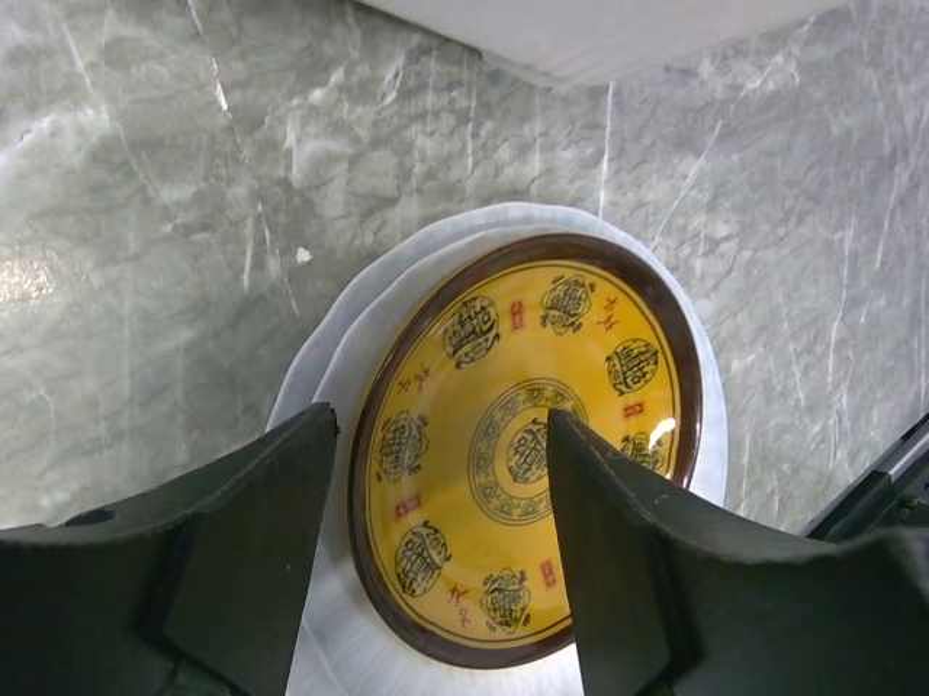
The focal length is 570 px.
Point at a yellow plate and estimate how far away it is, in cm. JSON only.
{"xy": [556, 322], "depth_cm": 20.2}
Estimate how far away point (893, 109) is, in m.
0.410
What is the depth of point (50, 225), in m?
0.161
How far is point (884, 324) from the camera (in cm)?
41.7
